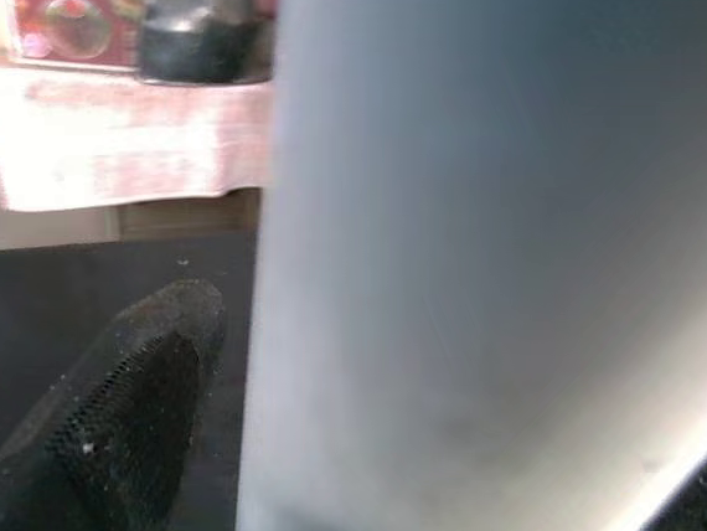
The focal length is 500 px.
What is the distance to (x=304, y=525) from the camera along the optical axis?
0.216 ft

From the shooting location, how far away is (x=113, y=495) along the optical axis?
0.201 ft

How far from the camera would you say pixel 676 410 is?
5.3 cm

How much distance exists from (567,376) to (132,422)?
5.3cm

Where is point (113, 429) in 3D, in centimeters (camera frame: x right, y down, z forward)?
(-3.0, 2.0, 6.1)

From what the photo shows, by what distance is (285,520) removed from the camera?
0.067 meters

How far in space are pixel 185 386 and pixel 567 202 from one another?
0.061m

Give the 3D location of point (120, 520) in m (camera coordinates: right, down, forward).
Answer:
(-0.029, 0.032, 0.062)

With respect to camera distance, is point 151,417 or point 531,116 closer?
point 531,116

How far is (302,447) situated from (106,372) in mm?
28

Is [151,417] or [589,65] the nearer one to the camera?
[589,65]

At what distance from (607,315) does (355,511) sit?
3.8 cm

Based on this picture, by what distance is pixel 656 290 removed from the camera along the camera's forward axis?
0.046m

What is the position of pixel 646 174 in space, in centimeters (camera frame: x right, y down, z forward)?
(2.4, -0.8, 4.2)

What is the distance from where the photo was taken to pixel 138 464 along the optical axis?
0.066 m

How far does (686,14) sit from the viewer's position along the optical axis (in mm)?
37

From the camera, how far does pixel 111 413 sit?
0.061m

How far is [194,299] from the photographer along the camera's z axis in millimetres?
90

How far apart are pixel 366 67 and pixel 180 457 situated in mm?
63

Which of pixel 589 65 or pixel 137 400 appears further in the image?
pixel 137 400
